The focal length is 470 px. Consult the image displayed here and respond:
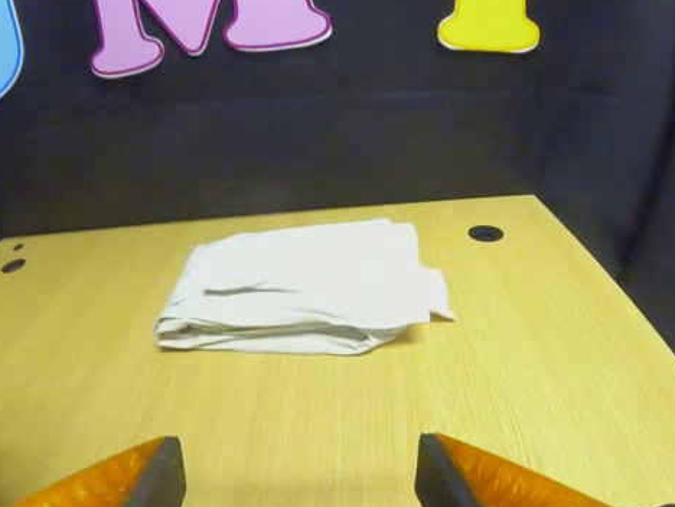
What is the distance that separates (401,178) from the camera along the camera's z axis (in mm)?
783

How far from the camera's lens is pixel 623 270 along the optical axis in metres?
0.84

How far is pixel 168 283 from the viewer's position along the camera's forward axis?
0.64 m

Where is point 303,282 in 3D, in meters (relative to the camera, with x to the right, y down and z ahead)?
(-0.039, 0.038, 0.533)

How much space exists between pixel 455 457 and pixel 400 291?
1.297ft

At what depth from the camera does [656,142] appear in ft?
2.30

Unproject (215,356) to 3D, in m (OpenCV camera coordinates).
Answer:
(-0.134, 0.131, 0.492)

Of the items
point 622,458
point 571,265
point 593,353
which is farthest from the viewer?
point 571,265

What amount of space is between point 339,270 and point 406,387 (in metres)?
0.18

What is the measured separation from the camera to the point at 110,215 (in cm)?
79.1

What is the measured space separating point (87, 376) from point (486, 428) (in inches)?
16.96

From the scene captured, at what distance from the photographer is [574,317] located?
50.3cm

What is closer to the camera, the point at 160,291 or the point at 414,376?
the point at 414,376

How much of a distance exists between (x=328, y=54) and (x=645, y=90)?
0.58 m

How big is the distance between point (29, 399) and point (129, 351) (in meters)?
0.14

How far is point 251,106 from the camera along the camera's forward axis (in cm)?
67.1

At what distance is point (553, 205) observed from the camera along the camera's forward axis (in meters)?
0.82

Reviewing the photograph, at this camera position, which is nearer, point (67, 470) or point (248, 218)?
point (67, 470)

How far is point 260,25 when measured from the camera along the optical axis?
0.58 metres

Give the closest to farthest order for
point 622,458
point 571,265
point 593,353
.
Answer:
point 622,458, point 593,353, point 571,265

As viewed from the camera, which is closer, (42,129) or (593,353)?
(593,353)

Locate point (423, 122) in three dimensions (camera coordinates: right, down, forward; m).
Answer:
(0.142, -0.239, 0.714)

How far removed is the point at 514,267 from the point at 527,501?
0.55 m
